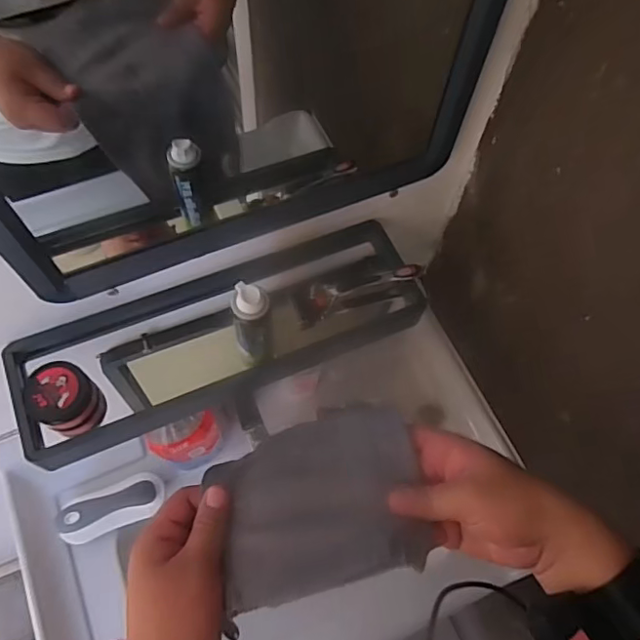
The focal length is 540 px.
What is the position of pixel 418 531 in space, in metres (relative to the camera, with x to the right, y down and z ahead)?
(0.069, 0.149, 0.384)

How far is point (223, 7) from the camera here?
621mm

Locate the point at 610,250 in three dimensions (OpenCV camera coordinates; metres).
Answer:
(0.243, -0.058, 0.454)

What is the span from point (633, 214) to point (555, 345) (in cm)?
18.9

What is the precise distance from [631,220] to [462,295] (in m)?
0.311

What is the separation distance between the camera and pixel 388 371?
819mm

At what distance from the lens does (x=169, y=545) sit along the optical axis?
37.7cm

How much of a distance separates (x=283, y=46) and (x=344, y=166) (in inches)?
21.93

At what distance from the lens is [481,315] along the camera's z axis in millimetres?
705

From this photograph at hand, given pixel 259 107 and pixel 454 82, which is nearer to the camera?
pixel 454 82

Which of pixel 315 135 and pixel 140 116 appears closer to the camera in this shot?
pixel 140 116

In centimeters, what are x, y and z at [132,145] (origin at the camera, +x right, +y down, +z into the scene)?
(-21.8, -20.2, 62.8)

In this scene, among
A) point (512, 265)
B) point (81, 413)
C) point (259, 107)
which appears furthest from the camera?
point (259, 107)

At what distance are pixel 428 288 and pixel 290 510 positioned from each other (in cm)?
49.8

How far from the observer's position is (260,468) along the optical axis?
0.410 metres

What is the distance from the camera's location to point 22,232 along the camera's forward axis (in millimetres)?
398

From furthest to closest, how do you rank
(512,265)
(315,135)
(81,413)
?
(315,135), (512,265), (81,413)

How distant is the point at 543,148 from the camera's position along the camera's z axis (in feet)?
1.584

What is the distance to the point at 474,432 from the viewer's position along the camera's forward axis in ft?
2.533

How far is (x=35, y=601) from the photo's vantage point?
63.9 centimetres

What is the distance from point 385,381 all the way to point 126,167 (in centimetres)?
46.3

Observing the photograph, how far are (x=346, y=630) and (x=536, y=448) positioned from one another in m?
0.333

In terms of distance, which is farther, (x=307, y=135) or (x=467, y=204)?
(x=307, y=135)
